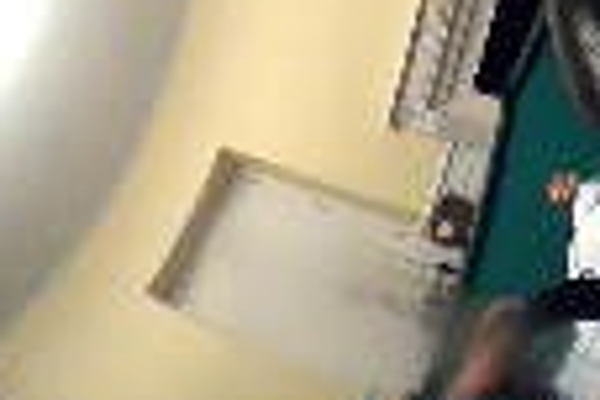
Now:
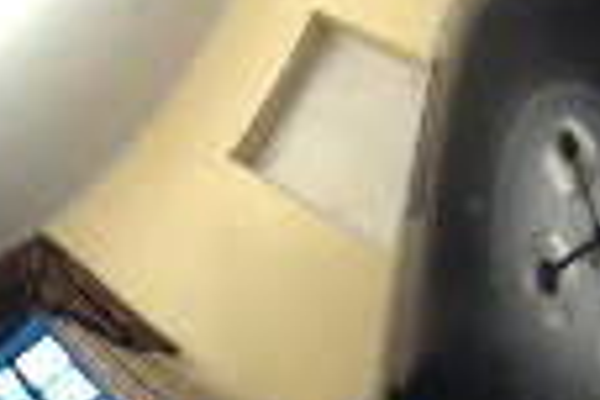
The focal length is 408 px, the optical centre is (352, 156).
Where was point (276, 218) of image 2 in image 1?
[195, 348]
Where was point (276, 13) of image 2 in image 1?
[190, 142]
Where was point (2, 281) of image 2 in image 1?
out of view
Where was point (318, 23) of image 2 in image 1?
[226, 157]
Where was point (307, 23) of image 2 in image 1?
[215, 159]
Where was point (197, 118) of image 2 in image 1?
[114, 251]
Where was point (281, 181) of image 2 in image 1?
[199, 313]
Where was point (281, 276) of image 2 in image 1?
out of view
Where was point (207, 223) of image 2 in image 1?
[127, 355]
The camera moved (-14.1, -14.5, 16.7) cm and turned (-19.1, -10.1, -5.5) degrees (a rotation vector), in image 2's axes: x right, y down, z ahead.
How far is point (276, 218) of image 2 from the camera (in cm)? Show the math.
In image 1: (195, 348)
Lens distortion: too large to triangulate
Depth ≈ 297.3 cm
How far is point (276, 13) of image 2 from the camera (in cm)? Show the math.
In image 1: (190, 142)
Lens distortion: too large to triangulate
Depth ≈ 333.3 cm
